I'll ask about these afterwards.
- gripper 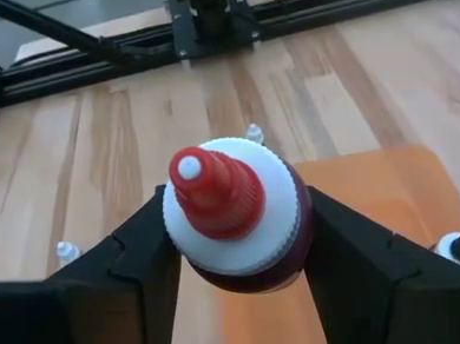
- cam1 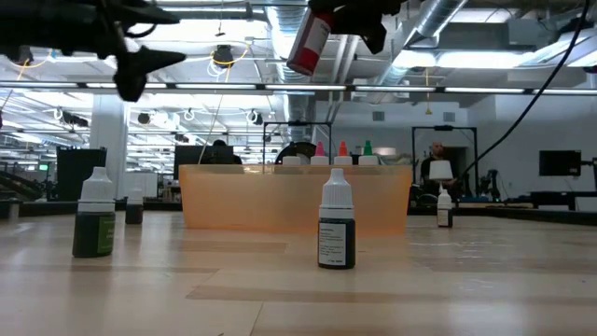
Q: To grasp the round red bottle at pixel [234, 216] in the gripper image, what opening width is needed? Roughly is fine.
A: roughly 3 centimeters
